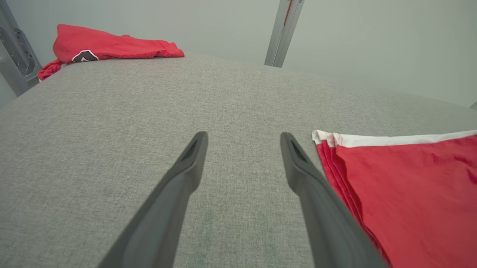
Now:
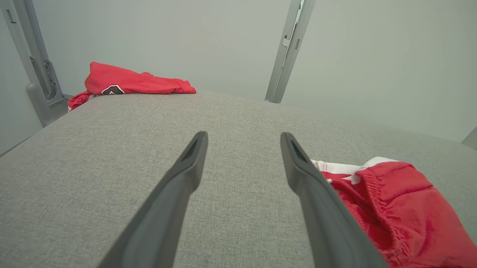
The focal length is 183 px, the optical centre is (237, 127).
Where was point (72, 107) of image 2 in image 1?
[42, 79]
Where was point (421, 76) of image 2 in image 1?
[437, 35]
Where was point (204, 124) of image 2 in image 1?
[194, 92]
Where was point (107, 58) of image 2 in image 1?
[83, 22]
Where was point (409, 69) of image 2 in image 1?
[425, 27]
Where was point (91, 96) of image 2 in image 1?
[62, 66]
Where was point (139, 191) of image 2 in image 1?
[114, 178]
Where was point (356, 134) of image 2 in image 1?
[369, 100]
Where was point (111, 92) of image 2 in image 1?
[83, 59]
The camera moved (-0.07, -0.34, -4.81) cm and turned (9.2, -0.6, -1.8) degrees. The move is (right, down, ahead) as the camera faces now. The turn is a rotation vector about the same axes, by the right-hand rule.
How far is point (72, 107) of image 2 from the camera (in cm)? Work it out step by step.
In image 1: (42, 79)
Lens distortion: too large to triangulate
Estimated depth ~ 40.1 cm
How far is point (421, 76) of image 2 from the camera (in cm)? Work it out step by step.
In image 1: (437, 35)
Lens distortion: too large to triangulate
Estimated depth ~ 68.6 cm
